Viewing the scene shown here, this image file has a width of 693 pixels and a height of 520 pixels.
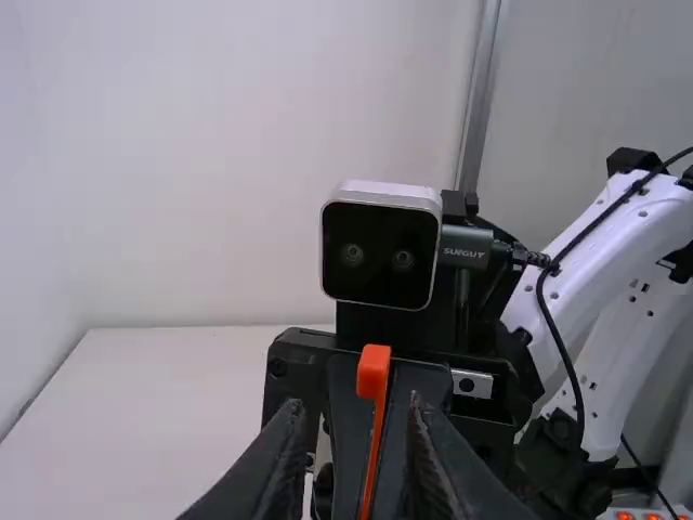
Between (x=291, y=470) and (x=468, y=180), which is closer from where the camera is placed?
(x=291, y=470)

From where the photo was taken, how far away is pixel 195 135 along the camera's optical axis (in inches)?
30.73

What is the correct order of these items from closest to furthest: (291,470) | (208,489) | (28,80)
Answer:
1. (291,470)
2. (208,489)
3. (28,80)

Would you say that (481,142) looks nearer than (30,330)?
No

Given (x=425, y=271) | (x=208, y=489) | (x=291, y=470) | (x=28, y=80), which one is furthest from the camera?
(x=28, y=80)

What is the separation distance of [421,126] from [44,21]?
2.168ft

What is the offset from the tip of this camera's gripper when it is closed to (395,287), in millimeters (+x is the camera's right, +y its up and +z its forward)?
(14, 26, 64)

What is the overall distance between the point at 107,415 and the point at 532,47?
38.49 inches

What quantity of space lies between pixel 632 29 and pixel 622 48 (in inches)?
1.32

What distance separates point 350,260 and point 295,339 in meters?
0.043

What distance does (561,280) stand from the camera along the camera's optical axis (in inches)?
12.29

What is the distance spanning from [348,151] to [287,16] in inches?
10.03

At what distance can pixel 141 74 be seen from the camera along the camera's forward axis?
2.378ft

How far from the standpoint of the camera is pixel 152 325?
931 mm

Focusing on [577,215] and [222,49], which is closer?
[222,49]

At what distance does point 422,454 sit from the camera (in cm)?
6.6

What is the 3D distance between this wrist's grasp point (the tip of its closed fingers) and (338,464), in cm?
2.9

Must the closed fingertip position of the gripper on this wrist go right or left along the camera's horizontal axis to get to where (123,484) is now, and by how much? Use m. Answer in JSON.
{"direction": "left", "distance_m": 0.313}

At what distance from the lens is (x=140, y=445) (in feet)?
2.056

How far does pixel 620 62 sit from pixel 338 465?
0.968m

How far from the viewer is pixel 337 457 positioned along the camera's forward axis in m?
0.117

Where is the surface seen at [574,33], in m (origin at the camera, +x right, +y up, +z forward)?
(0.402, 0.426, 0.771)

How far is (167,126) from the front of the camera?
76.5 centimetres

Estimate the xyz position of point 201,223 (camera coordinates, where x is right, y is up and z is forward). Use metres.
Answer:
(-0.311, 0.082, 0.853)

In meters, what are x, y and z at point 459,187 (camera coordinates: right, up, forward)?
(0.213, 0.157, 0.869)

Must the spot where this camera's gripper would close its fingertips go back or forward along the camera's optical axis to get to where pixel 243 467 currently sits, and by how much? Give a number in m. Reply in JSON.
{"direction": "back", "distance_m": 0.034}

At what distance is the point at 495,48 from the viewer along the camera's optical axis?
2.518 feet
